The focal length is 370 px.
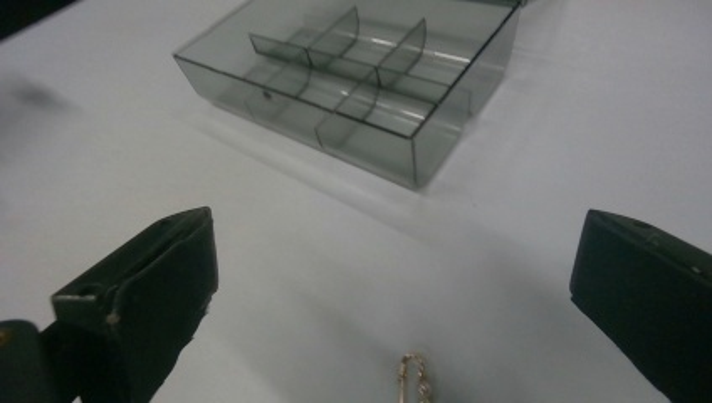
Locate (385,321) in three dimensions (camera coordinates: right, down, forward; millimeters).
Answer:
(13, 53, 159)

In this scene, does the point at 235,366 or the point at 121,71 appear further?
the point at 121,71

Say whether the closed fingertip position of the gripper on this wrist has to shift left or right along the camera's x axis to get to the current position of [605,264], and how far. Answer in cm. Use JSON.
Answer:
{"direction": "right", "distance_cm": 4.6}

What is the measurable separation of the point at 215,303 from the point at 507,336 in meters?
0.13

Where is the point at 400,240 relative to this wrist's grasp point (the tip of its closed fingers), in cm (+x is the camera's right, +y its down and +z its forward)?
(1.3, 1.3, 6.8)

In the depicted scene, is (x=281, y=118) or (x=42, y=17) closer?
(x=281, y=118)

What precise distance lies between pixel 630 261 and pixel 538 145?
142mm

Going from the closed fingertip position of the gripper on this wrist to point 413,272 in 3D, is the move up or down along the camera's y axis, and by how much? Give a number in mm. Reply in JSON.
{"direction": "down", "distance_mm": 27}

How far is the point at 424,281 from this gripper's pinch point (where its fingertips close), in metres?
0.07

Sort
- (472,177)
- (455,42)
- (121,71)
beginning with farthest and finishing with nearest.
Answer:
(121,71)
(455,42)
(472,177)

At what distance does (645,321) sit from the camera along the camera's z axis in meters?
0.07

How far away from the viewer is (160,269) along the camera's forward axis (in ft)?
0.21

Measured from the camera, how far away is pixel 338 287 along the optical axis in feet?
0.56

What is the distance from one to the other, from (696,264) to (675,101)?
0.636 ft

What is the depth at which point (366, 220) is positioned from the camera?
0.628 feet

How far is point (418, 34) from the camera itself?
0.813 ft

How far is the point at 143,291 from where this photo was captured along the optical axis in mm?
61

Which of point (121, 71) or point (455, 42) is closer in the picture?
point (455, 42)

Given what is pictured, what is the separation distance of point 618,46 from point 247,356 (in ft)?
0.94

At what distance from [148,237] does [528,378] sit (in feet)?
0.45

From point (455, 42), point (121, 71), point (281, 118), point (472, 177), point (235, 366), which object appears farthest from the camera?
point (121, 71)

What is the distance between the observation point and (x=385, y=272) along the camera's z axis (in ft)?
0.56

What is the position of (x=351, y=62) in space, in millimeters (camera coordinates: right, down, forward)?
(-3, -98, 259)

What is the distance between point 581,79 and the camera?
0.735 feet

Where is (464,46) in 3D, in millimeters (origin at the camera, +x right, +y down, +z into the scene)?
(74, -105, 247)

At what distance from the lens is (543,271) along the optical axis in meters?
0.16

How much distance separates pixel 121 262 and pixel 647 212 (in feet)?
0.67
